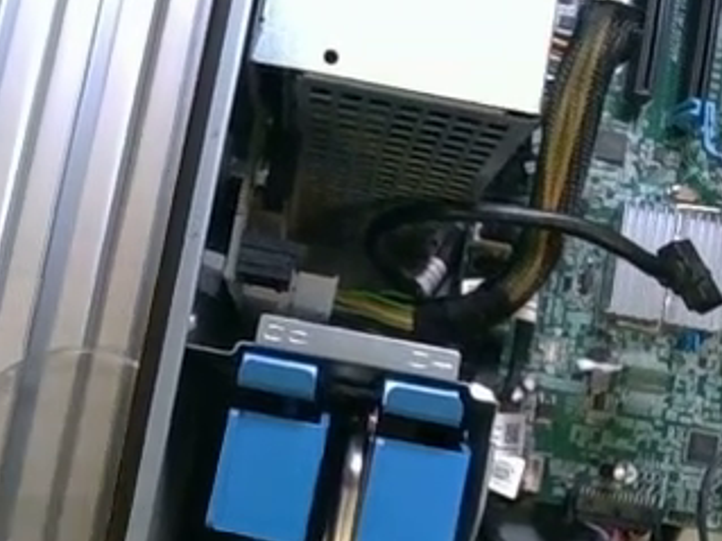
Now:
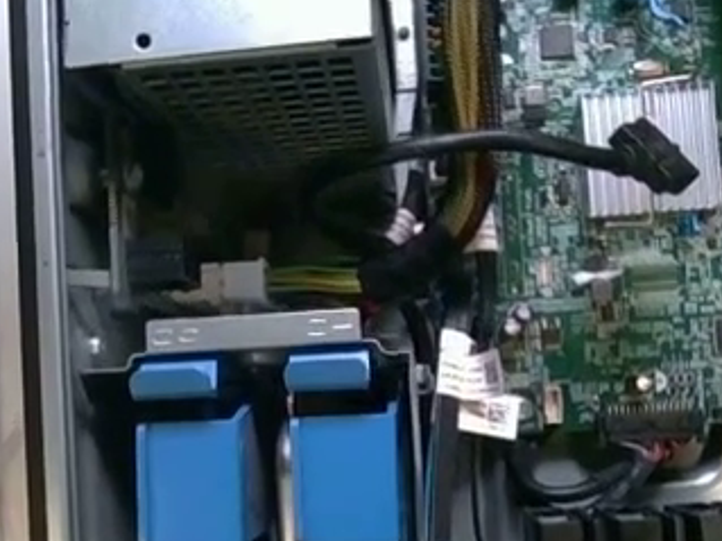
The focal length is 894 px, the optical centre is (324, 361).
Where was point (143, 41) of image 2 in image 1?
[330, 57]
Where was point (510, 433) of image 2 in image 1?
[510, 492]
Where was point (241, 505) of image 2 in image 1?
[310, 507]
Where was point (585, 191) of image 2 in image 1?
[607, 287]
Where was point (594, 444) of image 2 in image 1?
[560, 518]
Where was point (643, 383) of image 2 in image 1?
[619, 473]
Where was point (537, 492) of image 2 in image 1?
out of view
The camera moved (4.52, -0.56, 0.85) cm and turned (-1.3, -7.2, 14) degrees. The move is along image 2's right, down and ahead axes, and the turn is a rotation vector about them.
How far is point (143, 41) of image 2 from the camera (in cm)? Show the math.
Same point in image 1: (330, 57)
Lens distortion: small
Without the rotation = (330, 57) rotated by (1.3, 7.2, -14) degrees = (365, 27)
Disparity in x = 365 - 143 = 222 px
Pixels from centre = 365 - 324 = 41 px
Depth = (focal length · move right - pixels from centre · move ahead) / disparity = (894 · 4.52 - 41 · 0.85) / 222 = (4040.88 - 34.85) / 222 = 4006.03 / 222 = 18.0 cm
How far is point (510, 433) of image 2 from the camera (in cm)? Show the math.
Same point in image 1: (510, 492)
Lens distortion: small
Without the rotation = (510, 492) rotated by (1.3, 7.2, -14) degrees = (654, 411)
Disparity in x = 654 - 510 = 144 px
Pixels from centre = 654 - 324 = 330 px
Depth = (focal length · move right - pixels from centre · move ahead) / disparity = (894 · 4.52 - 330 · 0.85) / 144 = (4040.88 - 280.5) / 144 = 3760.38 / 144 = 26.1 cm
